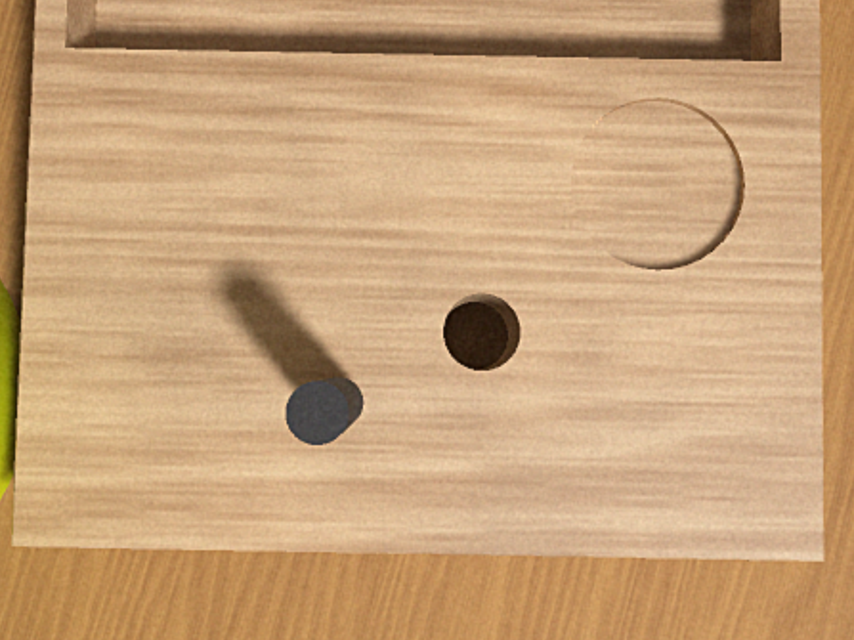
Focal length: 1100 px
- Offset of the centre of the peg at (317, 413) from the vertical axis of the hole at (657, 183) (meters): 0.094 metres
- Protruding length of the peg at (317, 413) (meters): 0.055 metres
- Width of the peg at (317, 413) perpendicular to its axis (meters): 0.012 metres
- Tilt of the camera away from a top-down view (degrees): 2°
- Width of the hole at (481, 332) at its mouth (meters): 0.019 metres
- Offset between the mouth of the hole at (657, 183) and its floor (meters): 0.003 metres
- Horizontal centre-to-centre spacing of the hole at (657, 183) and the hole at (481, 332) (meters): 0.056 metres
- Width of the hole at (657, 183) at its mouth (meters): 0.043 metres
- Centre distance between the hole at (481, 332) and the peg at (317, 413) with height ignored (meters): 0.039 metres
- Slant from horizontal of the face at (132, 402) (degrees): 0°
